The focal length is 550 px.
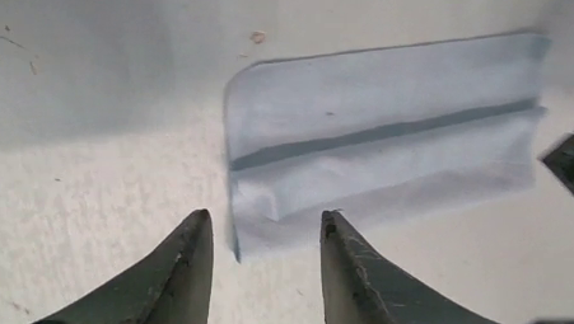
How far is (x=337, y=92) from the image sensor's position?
190 mm

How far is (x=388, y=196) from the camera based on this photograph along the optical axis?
0.712ft

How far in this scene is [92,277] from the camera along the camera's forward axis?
18.1 cm

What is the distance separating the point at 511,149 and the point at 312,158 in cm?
9.5

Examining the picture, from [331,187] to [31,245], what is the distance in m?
0.10

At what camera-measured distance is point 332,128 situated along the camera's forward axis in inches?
7.69

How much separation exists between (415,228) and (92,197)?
13.2 cm

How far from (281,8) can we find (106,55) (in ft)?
0.18

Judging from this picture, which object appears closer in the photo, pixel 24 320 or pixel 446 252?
pixel 24 320

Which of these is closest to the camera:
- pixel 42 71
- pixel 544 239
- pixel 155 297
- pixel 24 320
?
pixel 155 297

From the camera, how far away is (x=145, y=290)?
9.0 cm

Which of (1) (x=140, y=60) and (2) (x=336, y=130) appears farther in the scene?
(2) (x=336, y=130)

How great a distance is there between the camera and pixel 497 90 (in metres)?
0.22

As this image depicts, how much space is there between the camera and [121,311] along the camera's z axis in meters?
0.08

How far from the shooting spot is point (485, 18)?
202 mm

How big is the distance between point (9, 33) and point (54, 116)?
0.03 metres

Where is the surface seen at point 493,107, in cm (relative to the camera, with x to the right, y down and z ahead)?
(8.3, -2.2, 22.2)

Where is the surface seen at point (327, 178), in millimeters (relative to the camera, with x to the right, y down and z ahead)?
(15, 6, 201)

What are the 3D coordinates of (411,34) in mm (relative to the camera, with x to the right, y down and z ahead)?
(43, -45, 192)

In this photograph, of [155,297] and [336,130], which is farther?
[336,130]

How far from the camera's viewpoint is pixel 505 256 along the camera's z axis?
266mm

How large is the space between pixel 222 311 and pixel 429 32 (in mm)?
129

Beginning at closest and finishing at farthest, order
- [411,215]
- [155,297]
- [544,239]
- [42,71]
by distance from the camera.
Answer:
[155,297] → [42,71] → [411,215] → [544,239]
